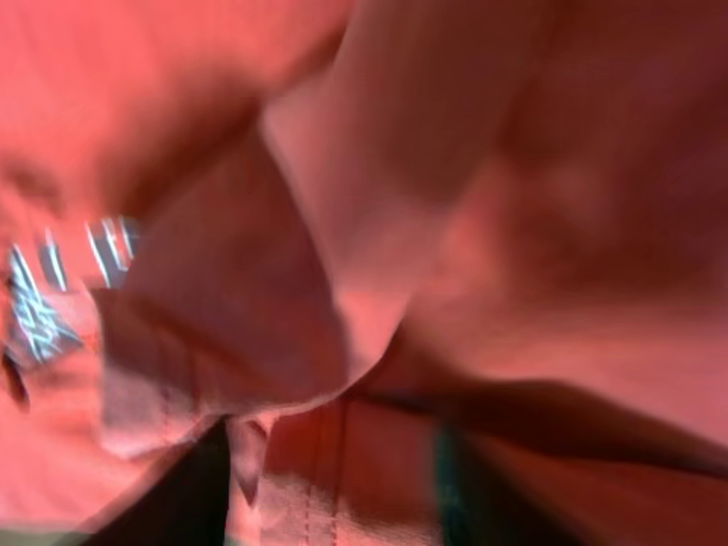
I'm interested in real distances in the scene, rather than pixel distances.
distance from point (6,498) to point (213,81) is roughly 28.0 centimeters
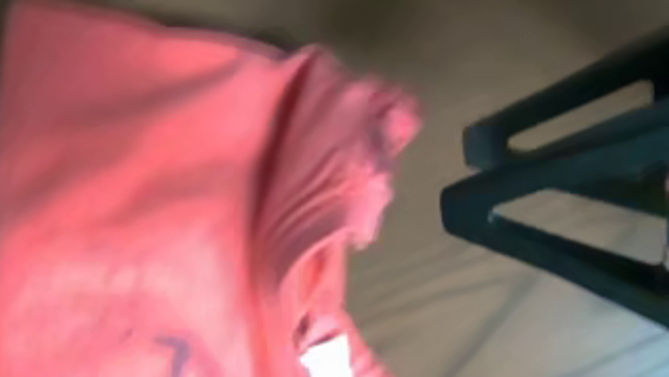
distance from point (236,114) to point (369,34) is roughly 9.2 centimeters
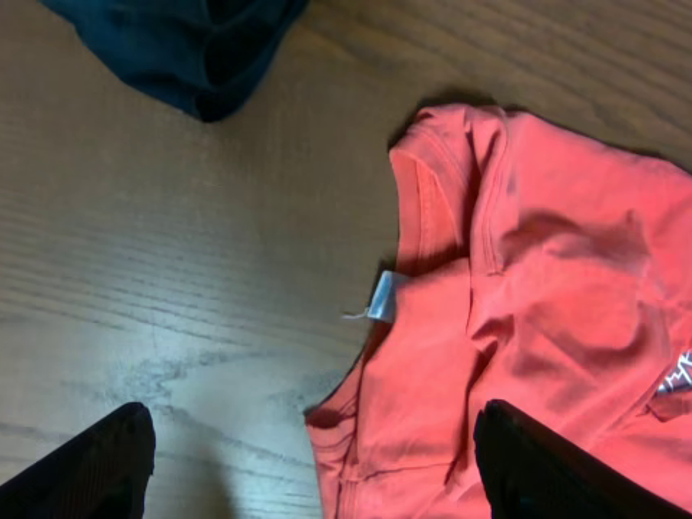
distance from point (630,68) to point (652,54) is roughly 1.9 centimeters
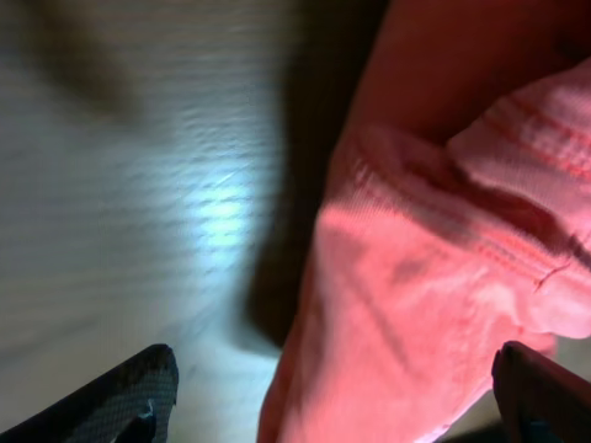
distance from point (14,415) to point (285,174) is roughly 16.0 centimeters
